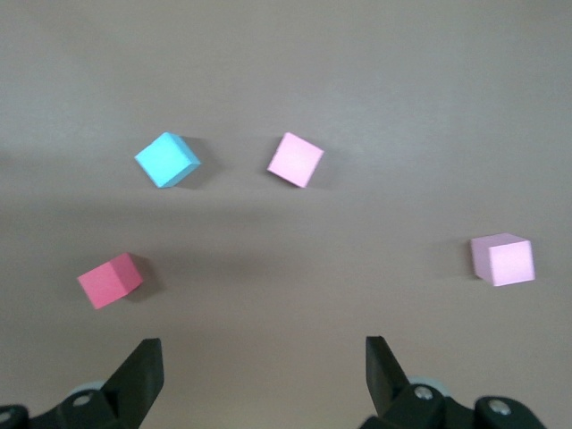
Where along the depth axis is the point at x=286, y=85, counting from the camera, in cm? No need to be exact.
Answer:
54 cm, roughly.
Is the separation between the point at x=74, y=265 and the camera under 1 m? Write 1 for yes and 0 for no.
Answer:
1
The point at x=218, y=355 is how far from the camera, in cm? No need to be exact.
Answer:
Estimated at 61 cm.
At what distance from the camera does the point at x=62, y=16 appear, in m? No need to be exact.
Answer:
About 0.54 m.
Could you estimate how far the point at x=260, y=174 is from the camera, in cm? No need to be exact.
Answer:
Maybe 56 cm.
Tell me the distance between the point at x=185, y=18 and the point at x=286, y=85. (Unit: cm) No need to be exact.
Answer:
Straight line: 19 cm.
